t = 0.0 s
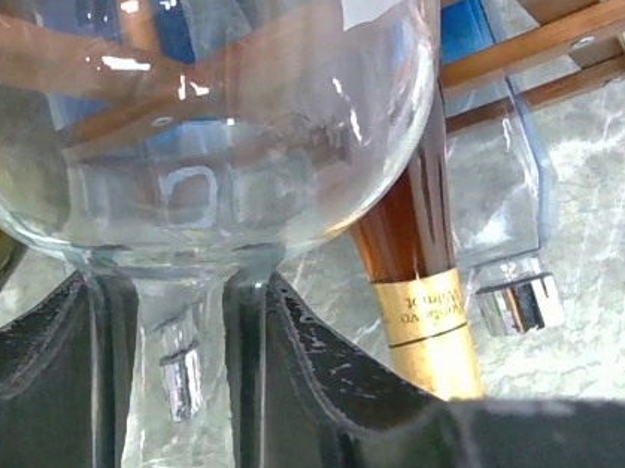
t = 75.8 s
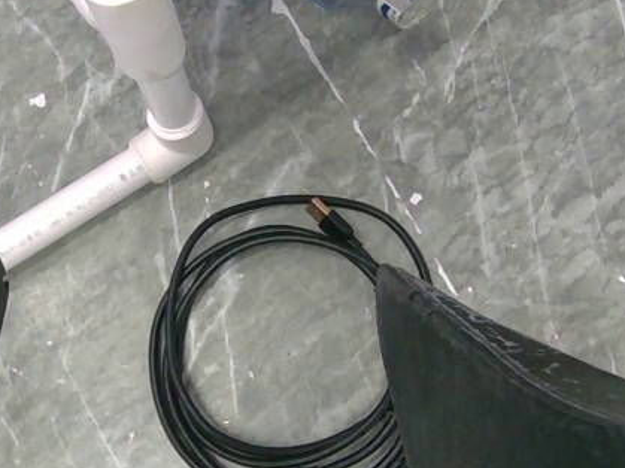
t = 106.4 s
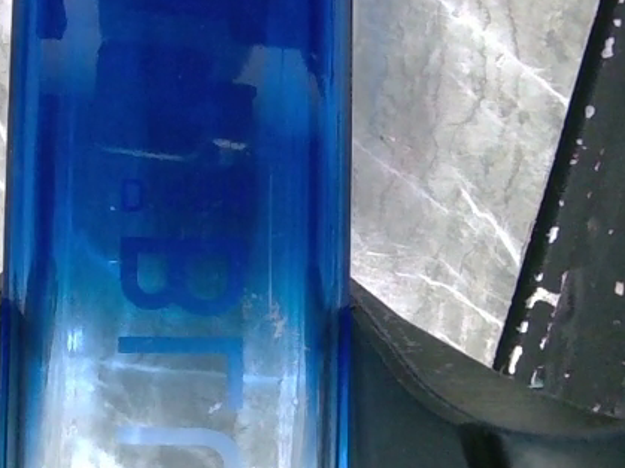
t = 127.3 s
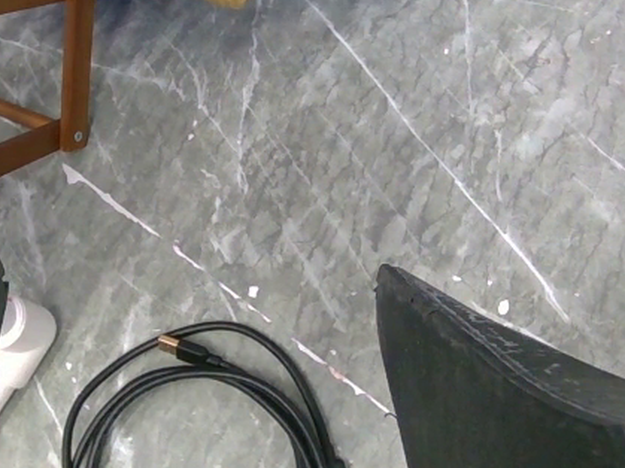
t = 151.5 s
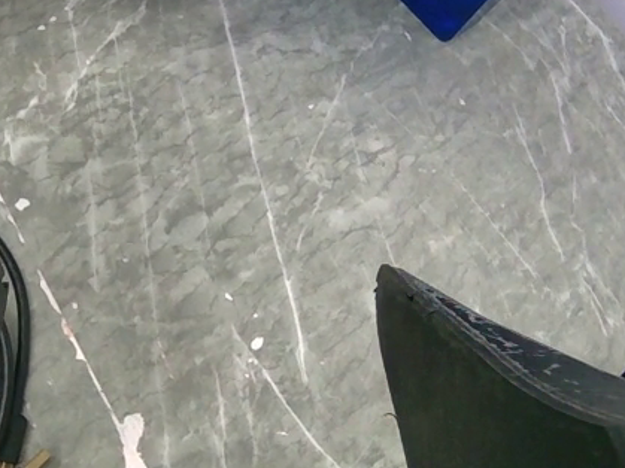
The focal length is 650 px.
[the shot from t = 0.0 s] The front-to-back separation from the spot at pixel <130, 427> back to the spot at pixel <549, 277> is 19.5 cm.
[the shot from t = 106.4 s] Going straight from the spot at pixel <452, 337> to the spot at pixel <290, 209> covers 13.4 cm.
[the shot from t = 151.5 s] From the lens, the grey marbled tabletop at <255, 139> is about 40.1 cm away.
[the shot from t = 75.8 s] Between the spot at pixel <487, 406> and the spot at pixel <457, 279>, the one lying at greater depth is the spot at pixel <457, 279>.
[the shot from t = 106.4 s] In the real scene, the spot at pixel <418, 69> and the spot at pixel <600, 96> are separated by 6.0 cm, point to point.
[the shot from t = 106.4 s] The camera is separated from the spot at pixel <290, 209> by 10.3 cm.
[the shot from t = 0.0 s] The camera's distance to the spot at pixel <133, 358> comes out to 10.7 cm.
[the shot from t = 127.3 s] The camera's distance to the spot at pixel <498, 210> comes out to 39.6 cm.
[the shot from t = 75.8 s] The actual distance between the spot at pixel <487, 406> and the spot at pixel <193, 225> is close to 31.7 cm.
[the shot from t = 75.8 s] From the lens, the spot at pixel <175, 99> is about 32.8 cm away.
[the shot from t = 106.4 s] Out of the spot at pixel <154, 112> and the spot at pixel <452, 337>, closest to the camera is the spot at pixel <154, 112>.
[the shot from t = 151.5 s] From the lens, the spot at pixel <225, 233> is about 36.2 cm away.
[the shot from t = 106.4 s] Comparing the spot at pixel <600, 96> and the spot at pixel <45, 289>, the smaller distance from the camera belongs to the spot at pixel <45, 289>.
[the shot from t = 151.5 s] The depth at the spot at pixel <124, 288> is 32.1 cm.
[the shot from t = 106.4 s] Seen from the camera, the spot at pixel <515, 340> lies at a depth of 22.6 cm.
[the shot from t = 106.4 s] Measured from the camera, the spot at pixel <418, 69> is 20.6 cm away.
